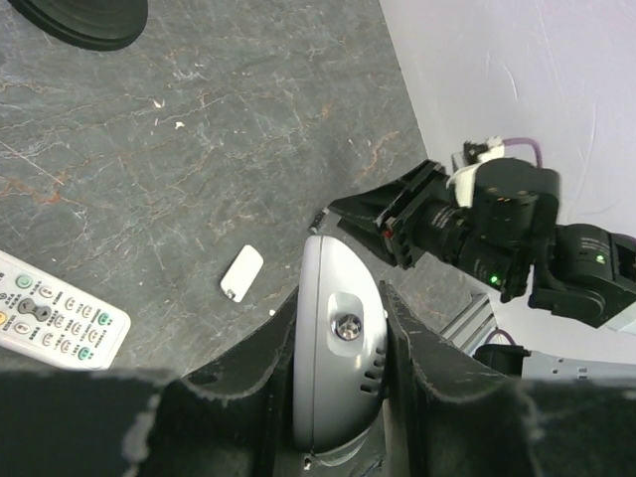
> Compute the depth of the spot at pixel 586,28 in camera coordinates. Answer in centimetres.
64.1 centimetres
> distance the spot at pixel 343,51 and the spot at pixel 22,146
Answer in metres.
0.475 metres
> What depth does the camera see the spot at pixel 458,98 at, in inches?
31.2 inches
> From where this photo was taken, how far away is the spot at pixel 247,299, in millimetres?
427 millimetres
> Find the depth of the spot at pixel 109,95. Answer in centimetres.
37.2 centimetres
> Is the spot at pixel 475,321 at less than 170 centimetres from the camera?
yes
